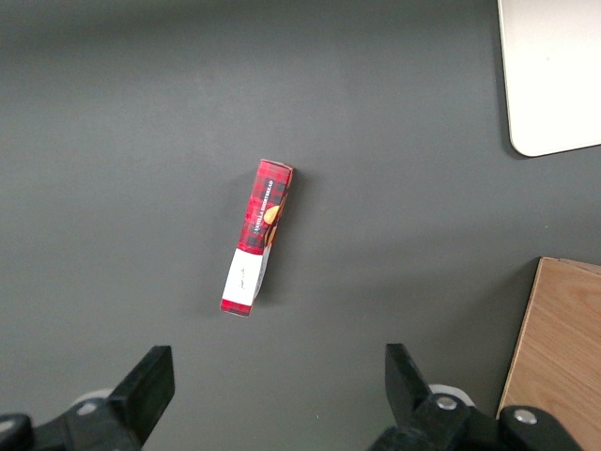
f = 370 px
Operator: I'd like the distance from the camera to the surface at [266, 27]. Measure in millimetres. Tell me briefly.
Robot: Close to 508 millimetres.
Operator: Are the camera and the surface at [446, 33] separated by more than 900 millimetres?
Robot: Nope.
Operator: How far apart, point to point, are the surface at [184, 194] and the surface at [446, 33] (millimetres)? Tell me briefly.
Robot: Looks like 443 millimetres.
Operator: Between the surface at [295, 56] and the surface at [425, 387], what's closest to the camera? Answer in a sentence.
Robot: The closer one is the surface at [425, 387].
